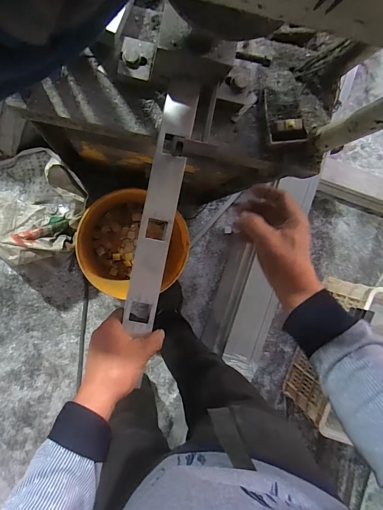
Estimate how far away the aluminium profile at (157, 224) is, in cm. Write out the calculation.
Opposite edges: (185, 81), (134, 336)
Physical size: about 33.5 cm
Size in the image = sqrt((185 - 134)^2 + (336 - 81)^2) = 260 px
Focal length: about 320 px
Distance = focal length * physical size / size in the image = 320 * 33.5 / 260 = 41.2 cm
